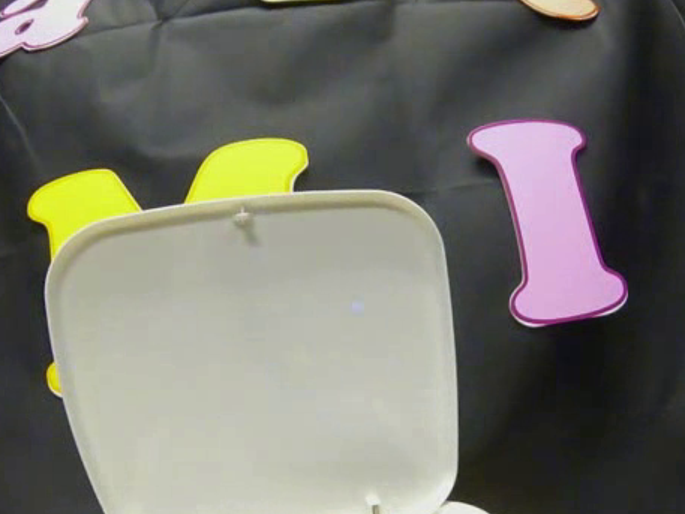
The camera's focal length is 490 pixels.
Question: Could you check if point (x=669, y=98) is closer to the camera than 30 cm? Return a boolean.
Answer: false

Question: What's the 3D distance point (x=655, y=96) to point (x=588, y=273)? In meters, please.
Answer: about 0.380 m

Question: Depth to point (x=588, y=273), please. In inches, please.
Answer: about 21.2 in

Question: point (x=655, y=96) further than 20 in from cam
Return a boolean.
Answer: true

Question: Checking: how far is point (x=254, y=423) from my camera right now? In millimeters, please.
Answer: about 202 mm

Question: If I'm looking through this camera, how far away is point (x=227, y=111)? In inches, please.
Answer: about 22.5 in

